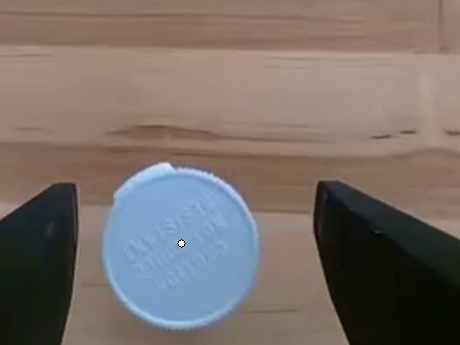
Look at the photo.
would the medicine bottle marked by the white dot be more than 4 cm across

No.

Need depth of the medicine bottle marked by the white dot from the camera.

9.5 cm.

